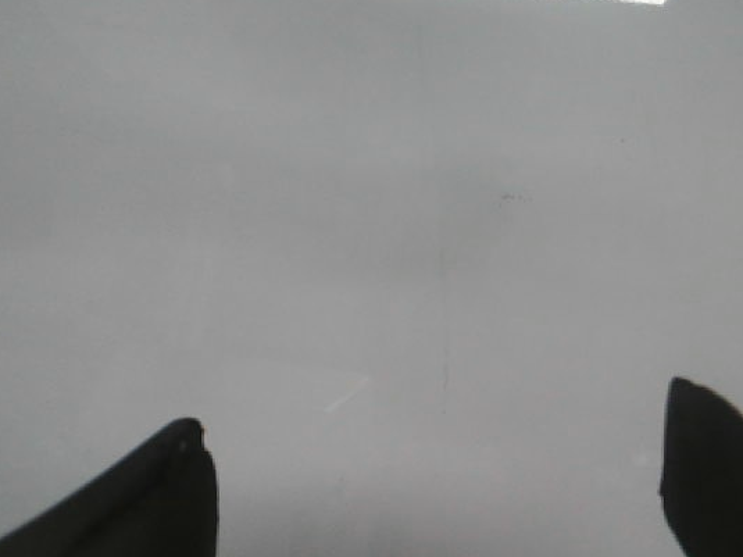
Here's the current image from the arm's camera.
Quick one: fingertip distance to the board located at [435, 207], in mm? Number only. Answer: 208
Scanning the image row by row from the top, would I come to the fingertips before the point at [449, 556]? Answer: yes
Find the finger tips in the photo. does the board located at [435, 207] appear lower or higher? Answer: higher
